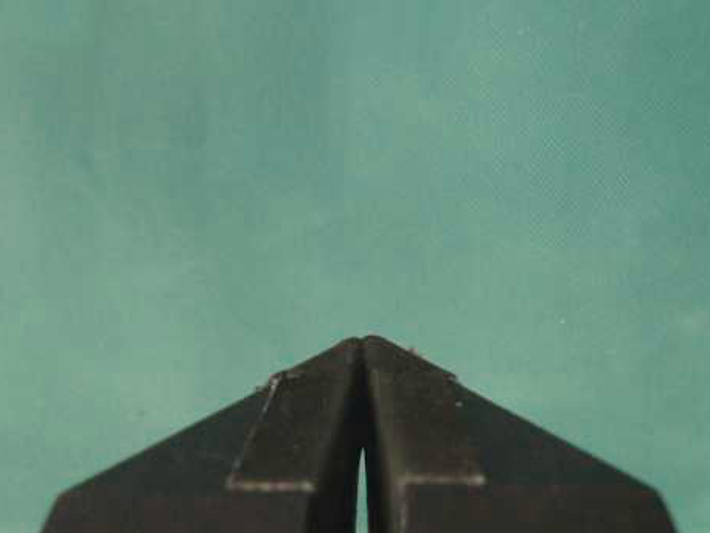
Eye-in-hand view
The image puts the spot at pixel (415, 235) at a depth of 10.3 inches.
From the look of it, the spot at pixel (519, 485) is 3.5 inches from the camera.
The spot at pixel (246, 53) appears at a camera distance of 10.0 inches.
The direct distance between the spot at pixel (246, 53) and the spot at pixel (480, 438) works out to 6.8 inches.
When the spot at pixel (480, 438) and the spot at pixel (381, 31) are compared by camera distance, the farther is the spot at pixel (381, 31).
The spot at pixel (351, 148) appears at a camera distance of 10.1 inches.
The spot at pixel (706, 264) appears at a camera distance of 10.6 inches.
